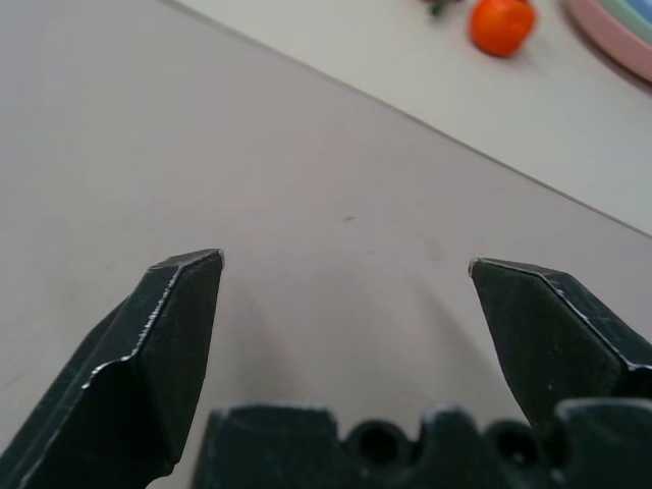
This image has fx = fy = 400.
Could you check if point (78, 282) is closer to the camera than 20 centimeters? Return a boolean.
true
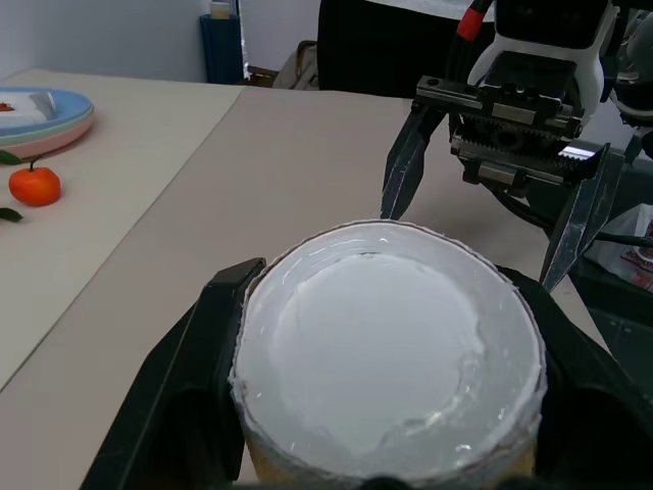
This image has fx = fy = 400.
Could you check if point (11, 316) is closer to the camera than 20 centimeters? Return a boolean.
false
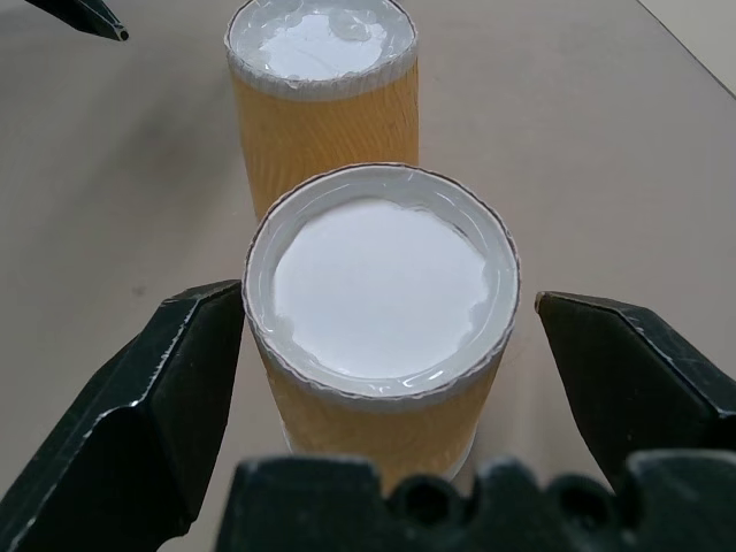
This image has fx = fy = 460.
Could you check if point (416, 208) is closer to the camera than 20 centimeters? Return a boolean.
true
